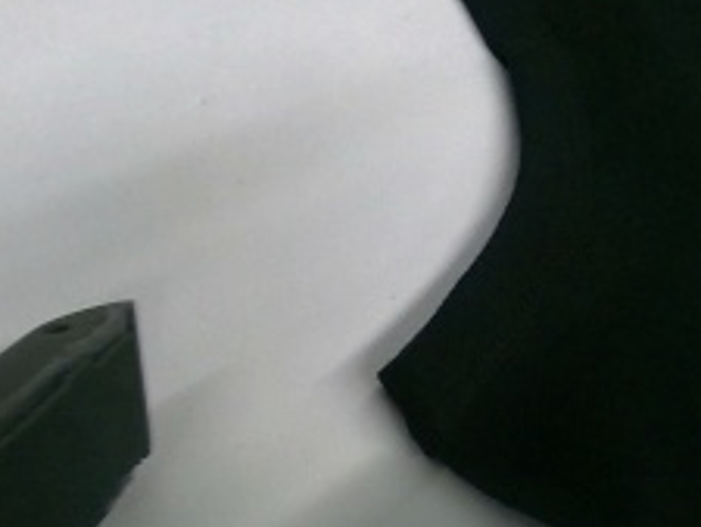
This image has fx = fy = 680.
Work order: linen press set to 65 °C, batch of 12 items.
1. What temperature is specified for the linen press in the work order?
65 °C
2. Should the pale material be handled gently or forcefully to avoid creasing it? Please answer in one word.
Gently
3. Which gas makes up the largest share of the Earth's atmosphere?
Nitrogen
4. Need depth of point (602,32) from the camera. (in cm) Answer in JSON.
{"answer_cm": 17}
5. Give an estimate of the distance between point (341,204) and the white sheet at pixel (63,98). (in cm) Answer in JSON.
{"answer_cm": 6}
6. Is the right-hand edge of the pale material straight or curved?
The edge is curved, bulging outward towards the right.
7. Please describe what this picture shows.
A close view shows a smooth white, sheet-like surface with a curved edge against a very dark area on the right, and a dark gripper finger at the lower left.
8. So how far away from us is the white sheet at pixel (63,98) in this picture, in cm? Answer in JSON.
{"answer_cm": 13}
